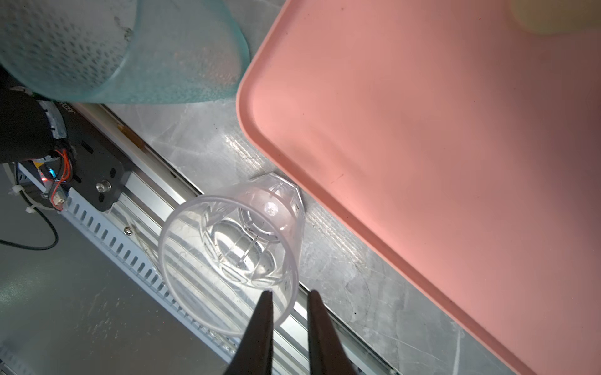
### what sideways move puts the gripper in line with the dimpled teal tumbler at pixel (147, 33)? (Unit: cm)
5.1 cm to the left

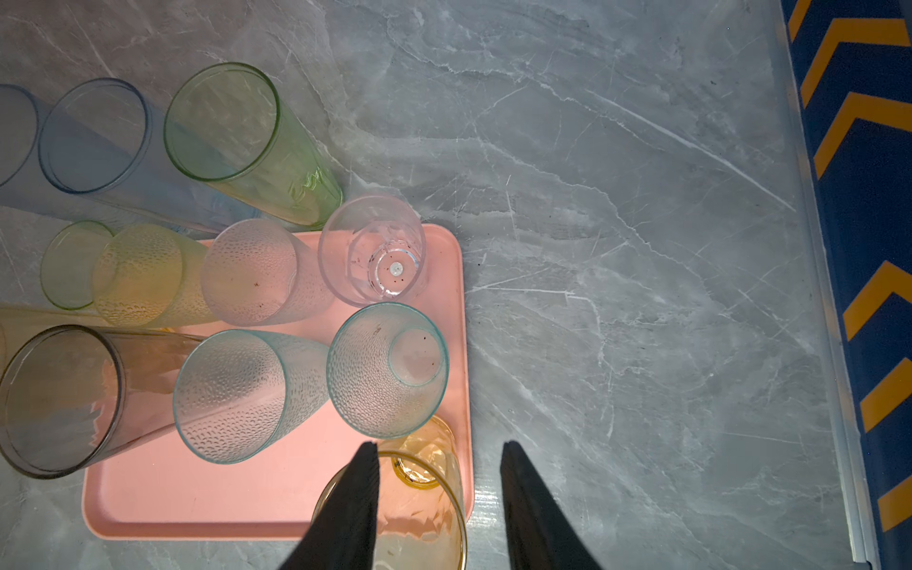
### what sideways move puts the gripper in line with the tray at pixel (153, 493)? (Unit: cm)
29.2 cm to the left

